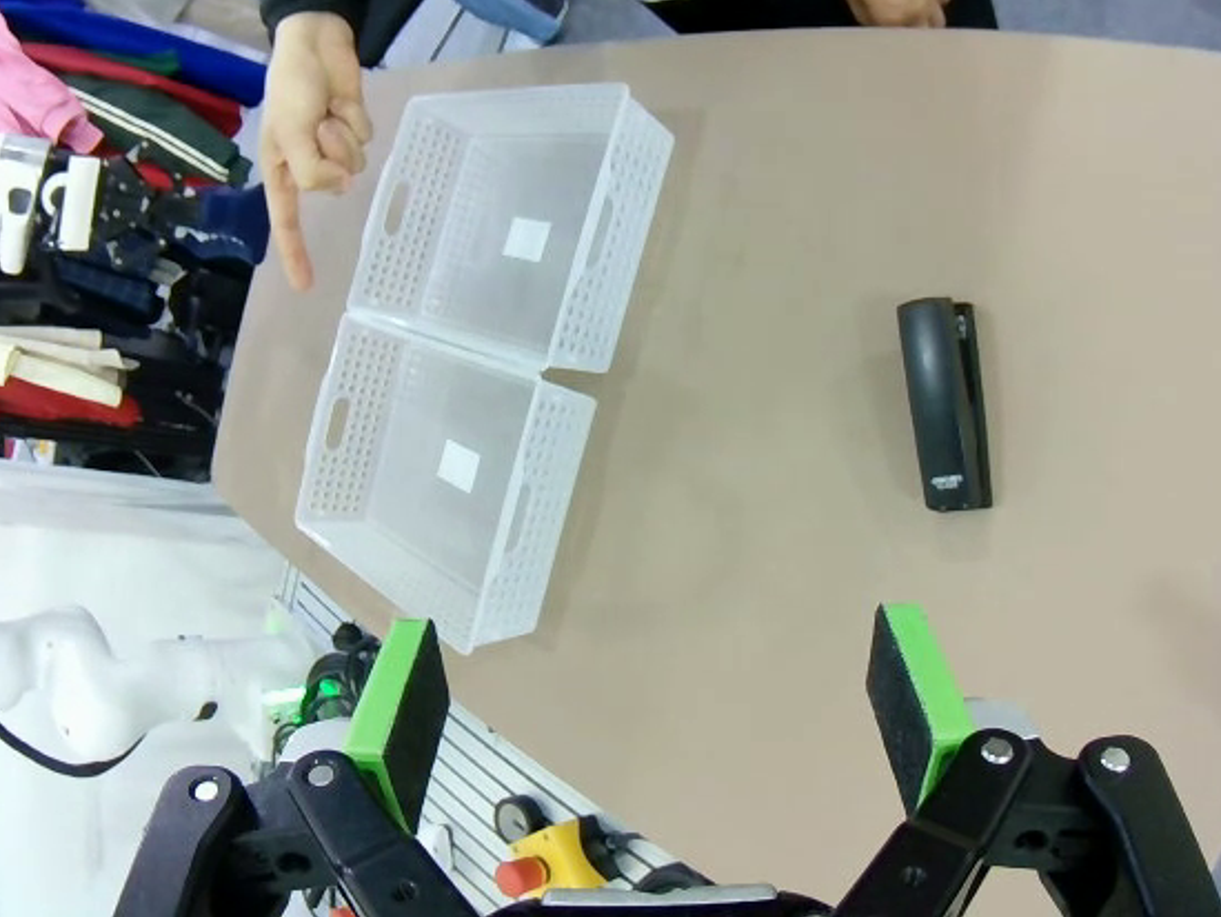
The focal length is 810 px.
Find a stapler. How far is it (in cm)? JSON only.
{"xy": [944, 431], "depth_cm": 40.5}
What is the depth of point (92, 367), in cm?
170.5
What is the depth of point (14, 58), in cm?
129.3
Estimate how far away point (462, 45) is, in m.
2.453
